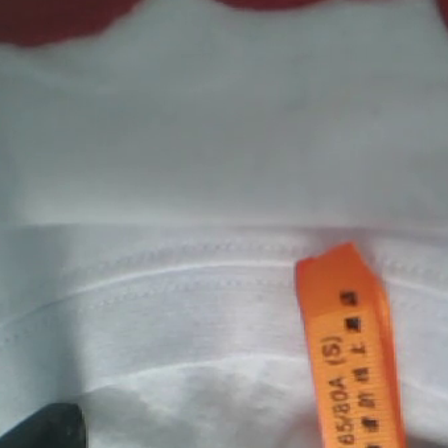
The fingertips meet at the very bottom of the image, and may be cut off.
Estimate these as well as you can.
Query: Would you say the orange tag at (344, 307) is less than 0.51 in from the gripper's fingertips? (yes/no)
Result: no
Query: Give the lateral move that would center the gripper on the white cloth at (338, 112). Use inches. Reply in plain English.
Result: The side offset from the fingertips to the white cloth at (338, 112) works out to 0.2 in right.
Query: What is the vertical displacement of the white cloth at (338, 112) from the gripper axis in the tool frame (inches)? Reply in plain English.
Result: In the wrist view, the vertical jog that puts the tool tip in line with the white cloth at (338, 112) is 2.3 in up.
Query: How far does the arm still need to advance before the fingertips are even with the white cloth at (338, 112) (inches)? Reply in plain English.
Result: Projected onto the approach axis, the distance from the fingertips to the white cloth at (338, 112) comes to 0.3 in.
